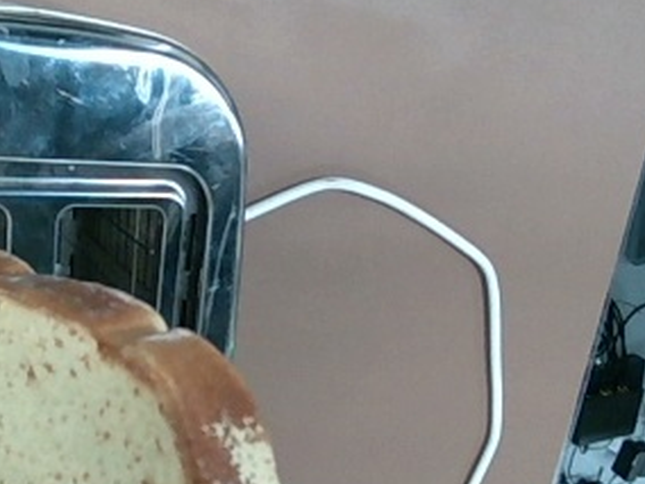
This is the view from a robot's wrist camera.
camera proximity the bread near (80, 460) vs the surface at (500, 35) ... the bread near (80, 460)
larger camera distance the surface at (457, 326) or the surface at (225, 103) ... the surface at (457, 326)
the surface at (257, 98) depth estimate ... 50.2 cm
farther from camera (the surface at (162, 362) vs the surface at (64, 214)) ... the surface at (64, 214)
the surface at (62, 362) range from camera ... 17.4 cm
